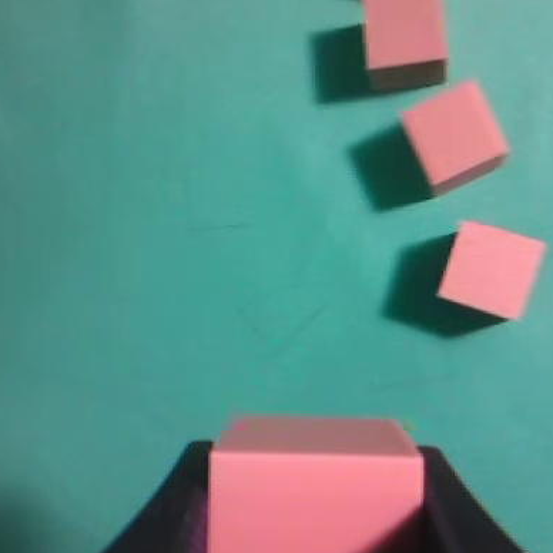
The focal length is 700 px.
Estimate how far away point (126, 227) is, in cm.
31.4
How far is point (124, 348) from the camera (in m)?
0.313
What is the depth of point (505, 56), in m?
0.283
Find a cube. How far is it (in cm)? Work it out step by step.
Location: (493, 262)
Opposite edges: (450, 256), (533, 283)
Size in pixels = √((533 − 450)² + (283 − 256)²) = 87 px
Physical size ≈ 3.1 cm
Distance from the camera = focal length × physical size ÷ size in pixels = 700 × 3.1 ÷ 87 = 24.9 cm
